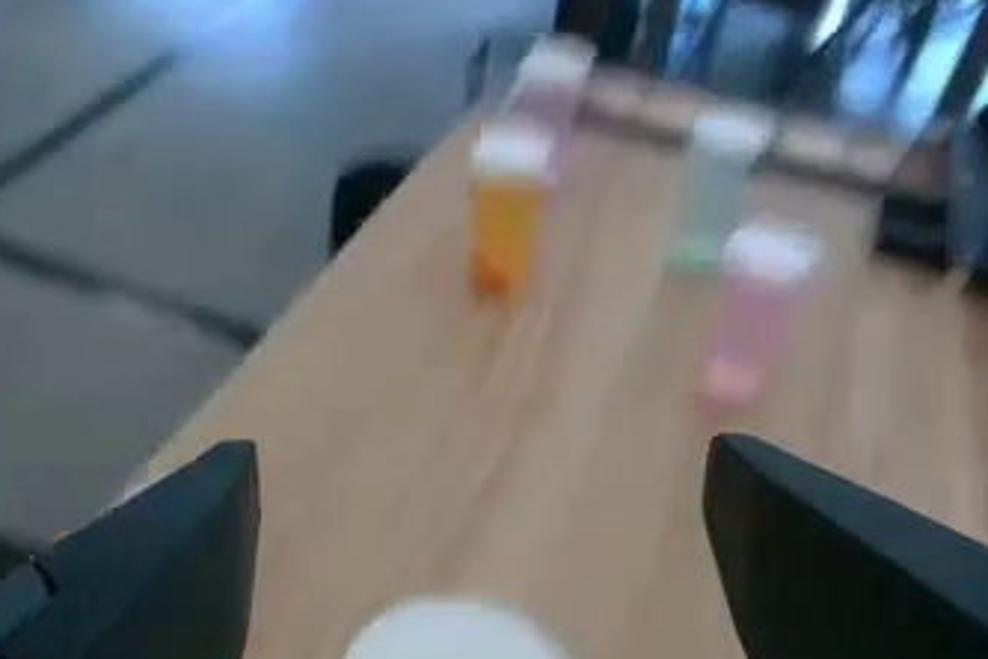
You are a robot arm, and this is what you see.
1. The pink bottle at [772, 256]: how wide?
2.3cm.
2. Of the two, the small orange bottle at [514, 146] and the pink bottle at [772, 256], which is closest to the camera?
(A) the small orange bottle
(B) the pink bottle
B
